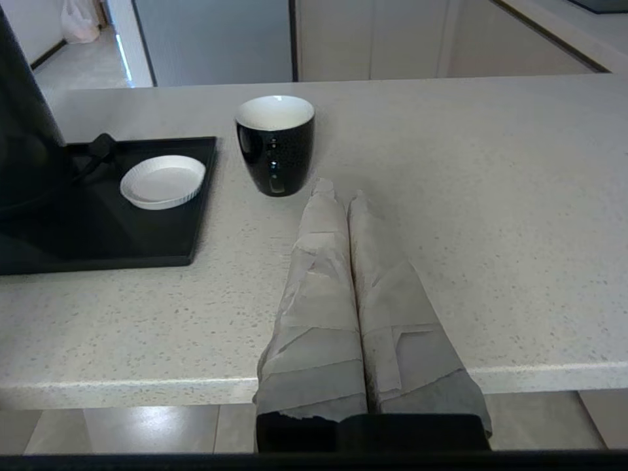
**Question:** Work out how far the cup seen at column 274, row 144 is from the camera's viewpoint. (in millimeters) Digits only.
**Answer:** 444

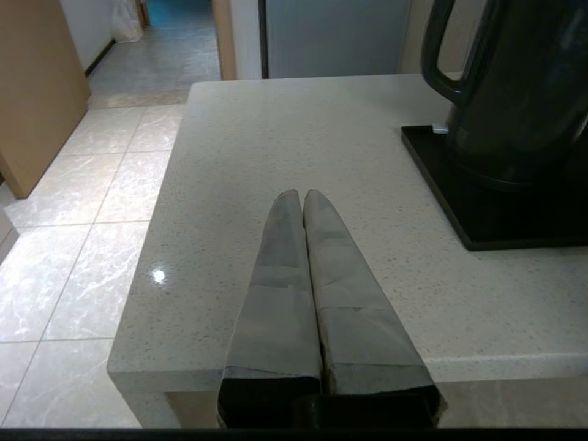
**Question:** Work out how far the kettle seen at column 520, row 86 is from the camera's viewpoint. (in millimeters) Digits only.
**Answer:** 432

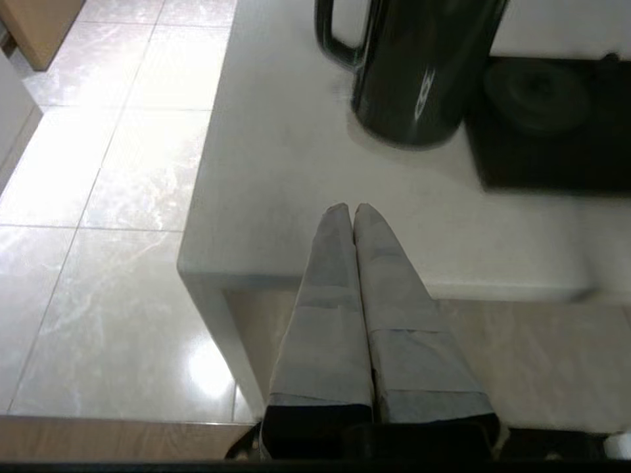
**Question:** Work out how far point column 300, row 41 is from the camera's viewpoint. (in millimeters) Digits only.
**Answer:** 654

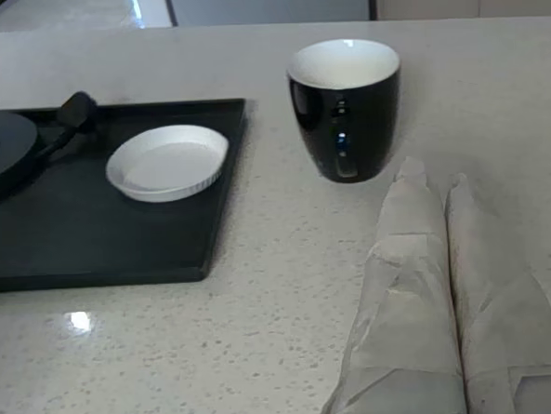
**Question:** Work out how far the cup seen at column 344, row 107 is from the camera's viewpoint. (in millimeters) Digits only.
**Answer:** 450

